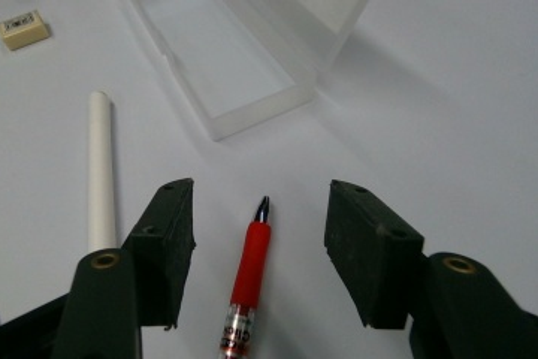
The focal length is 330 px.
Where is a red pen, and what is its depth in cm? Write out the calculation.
Position in the image: (245, 296)
Edges: (236, 276), (260, 280)
Apparent span = sqrt((260 - 236)^2 + (280 - 276)^2) = 24 px
Real span ≈ 1.0 cm
Depth = focal length * real span / apparent span = 330 * 1.0 / 24 = 13.8 cm
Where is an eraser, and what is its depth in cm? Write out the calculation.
Position in the image: (23, 30)
Edges: (2, 37), (42, 23)
Apparent span = sqrt((42 - 2)^2 + (37 - 23)^2) = 42 px
Real span ≈ 3.1 cm
Depth = focal length * real span / apparent span = 330 * 3.1 / 42 = 24.4 cm
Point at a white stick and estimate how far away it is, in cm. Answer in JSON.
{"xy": [102, 232], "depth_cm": 16.1}
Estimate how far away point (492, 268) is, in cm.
14.3
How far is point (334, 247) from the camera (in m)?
0.096
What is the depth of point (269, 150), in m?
0.187
